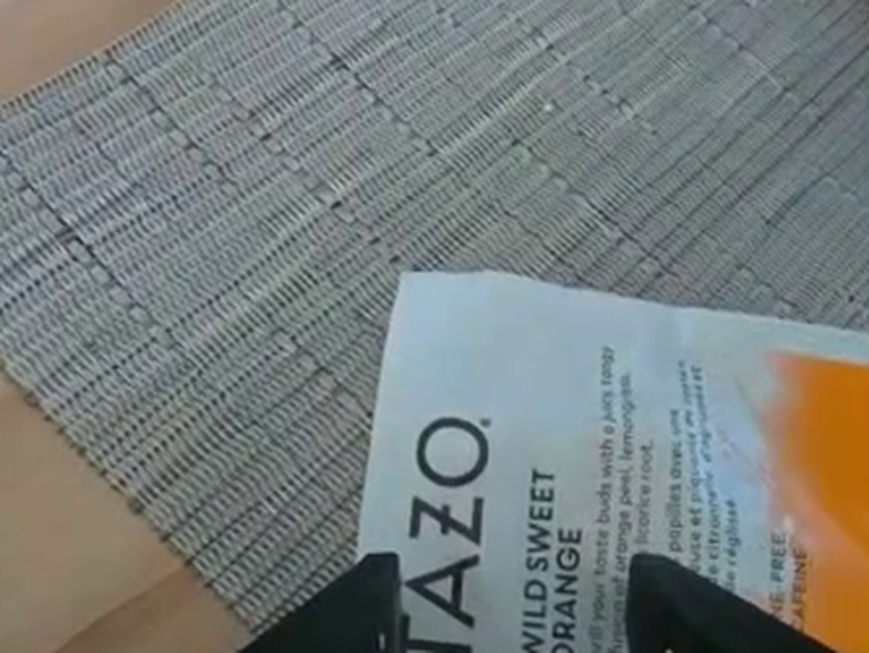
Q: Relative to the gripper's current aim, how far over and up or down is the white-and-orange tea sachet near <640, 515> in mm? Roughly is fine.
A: Right 24 mm; up 3 mm
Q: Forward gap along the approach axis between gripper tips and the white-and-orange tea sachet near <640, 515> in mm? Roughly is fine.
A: 19 mm
